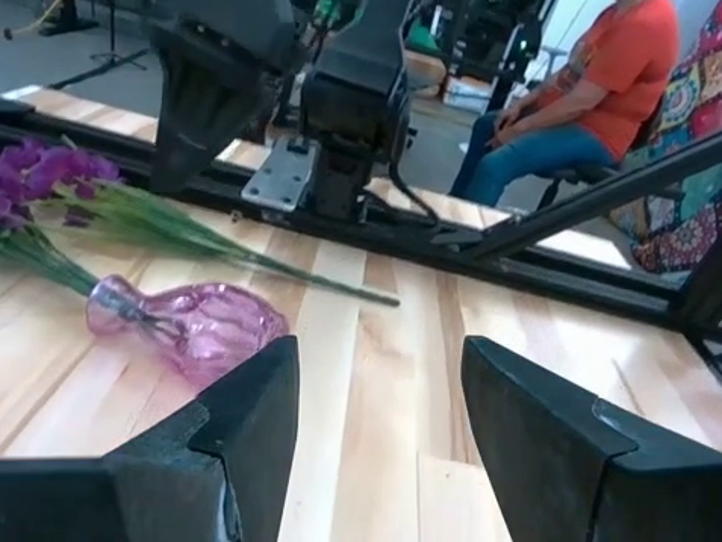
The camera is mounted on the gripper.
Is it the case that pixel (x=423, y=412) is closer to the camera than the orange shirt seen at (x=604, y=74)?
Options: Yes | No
Yes
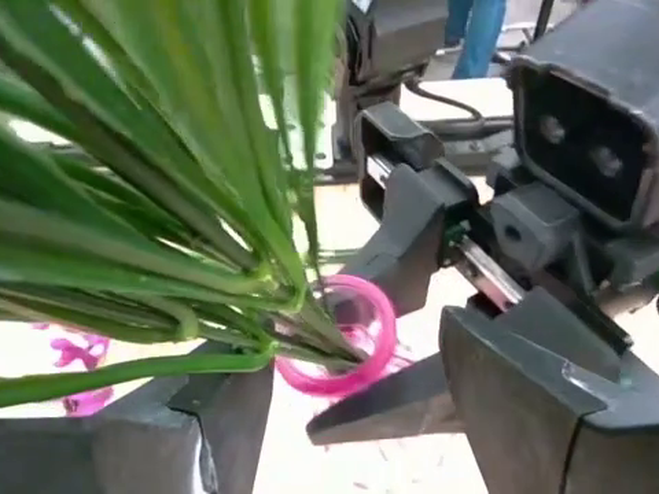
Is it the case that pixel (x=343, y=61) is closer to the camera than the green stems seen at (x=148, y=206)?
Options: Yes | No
No
